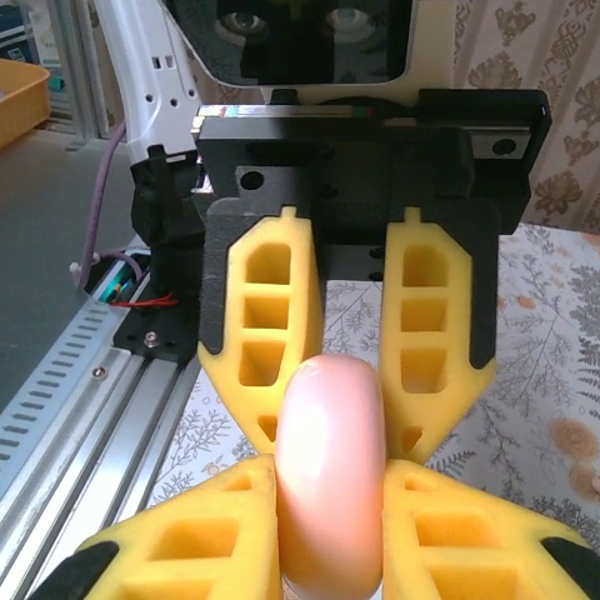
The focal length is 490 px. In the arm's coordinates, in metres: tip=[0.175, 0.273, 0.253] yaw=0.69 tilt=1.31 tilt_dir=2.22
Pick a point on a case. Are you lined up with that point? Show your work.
Case: pixel (328, 463)
Spot straight below the gripper: (328, 485)
Gap right in the image ≈ -0.002 m
Gap up in the image ≈ -0.004 m
Image right, in the arm's axes = (cos(yaw), sin(yaw)) = (cos(0.69), sin(0.69)) = (0.771, 0.637)
Image up, in the arm's axes = (-sin(yaw), cos(yaw)) = (-0.637, 0.771)
Move = gap right × image right + gap up × image up = -0.002 × (0.771, 0.637) + (-0.004) × (-0.637, 0.771) = (0.001, -0.004) m
New position = tip + move = (0.175, 0.273) + (0.001, -0.004) = (0.176, 0.269) m
Length of the move = √(0.001² + (-0.004)²) = 0.004 m
Lined up (within 0.02 m)? 0.004 < 0.02, so yes
